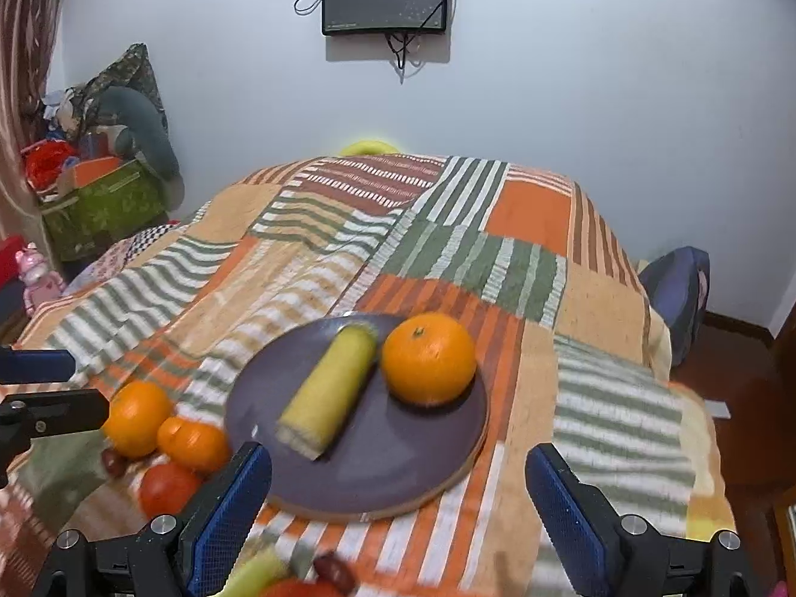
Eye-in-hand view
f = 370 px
Query: The big orange near (428, 360) — how wide is it in reality, in mm? Leave out the unit.
Result: 65
Query: Please report the distance between the lens and the red tomato. (Unit: mm) Leave out the unit.
Result: 182
